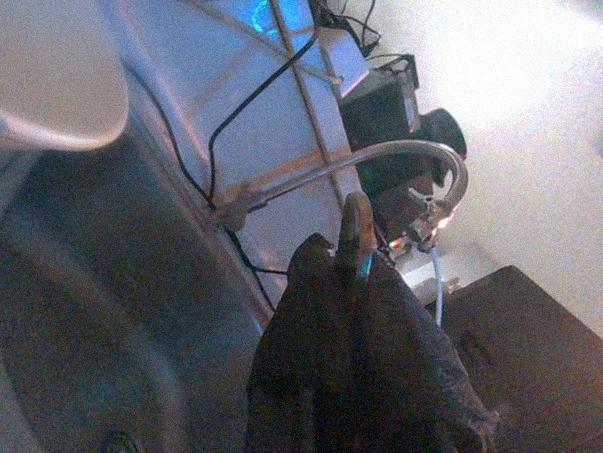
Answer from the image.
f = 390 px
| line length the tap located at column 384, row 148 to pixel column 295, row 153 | 13.2 centimeters |
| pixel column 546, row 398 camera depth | 47.7 centimeters |
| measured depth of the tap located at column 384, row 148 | 50.9 centimeters |
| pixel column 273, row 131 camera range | 54.0 centimeters |
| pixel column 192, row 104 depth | 49.1 centimeters |
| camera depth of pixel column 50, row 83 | 14.5 centimeters |
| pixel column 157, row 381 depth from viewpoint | 56.1 centimeters |
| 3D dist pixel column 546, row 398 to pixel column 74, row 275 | 60.3 centimeters |
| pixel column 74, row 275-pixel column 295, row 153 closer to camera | Pixel column 74, row 275 |
